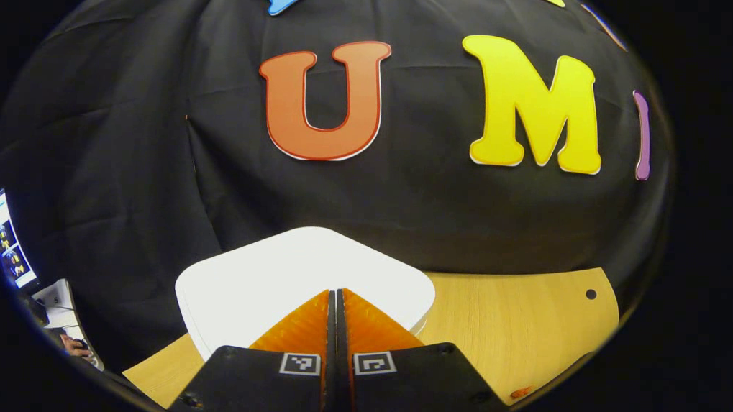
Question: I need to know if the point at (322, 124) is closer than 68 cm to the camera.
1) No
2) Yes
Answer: 2

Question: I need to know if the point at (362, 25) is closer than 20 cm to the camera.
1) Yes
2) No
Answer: 2

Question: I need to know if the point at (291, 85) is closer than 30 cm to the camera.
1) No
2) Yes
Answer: 1

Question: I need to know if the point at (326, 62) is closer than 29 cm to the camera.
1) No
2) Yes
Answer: 1

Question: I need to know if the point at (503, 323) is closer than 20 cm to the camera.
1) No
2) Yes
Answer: 1

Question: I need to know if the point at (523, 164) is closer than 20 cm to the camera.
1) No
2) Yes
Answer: 1

